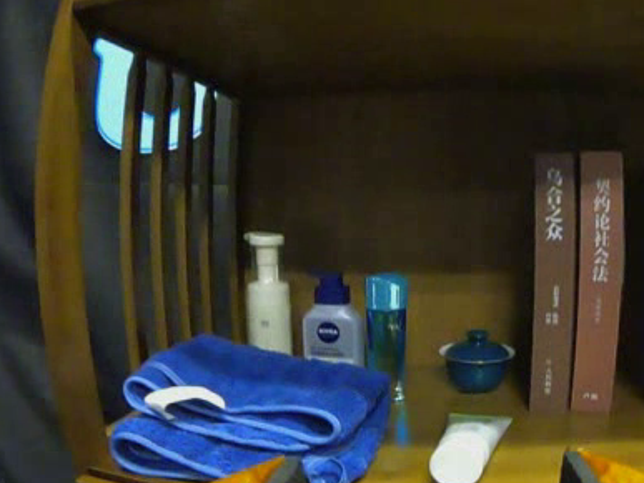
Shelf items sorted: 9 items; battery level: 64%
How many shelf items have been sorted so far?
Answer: 9 items
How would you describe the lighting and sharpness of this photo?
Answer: The photo is dim and somewhat soft, with the back of the shelf in shadow.
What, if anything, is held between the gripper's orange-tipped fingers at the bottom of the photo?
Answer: Nothing is held between the gripper's fingers.
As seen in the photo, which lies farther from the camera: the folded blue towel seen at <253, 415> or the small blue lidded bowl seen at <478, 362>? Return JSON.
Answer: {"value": "small blue lidded bowl"}
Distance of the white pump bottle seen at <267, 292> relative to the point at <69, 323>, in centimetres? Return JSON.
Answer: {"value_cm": 22.4}
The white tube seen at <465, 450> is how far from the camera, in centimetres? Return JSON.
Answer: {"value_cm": 32.4}
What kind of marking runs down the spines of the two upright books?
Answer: Pale Chinese characters run vertically down the spines.
